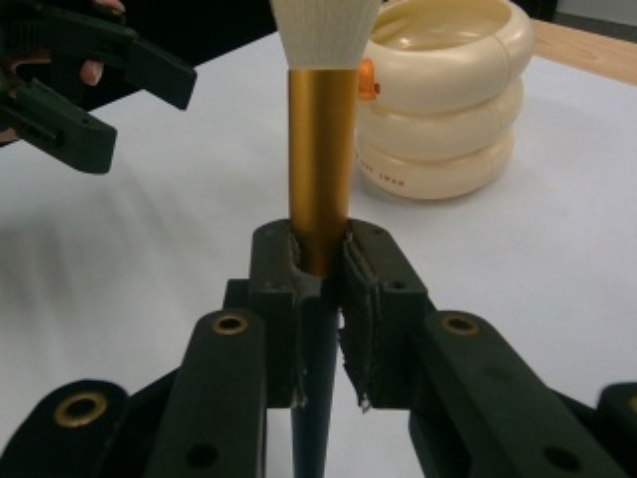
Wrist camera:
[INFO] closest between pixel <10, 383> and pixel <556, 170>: pixel <10, 383>
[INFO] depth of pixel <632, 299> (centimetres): 23
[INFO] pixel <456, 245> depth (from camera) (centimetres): 27
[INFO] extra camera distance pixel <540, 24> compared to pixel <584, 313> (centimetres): 26
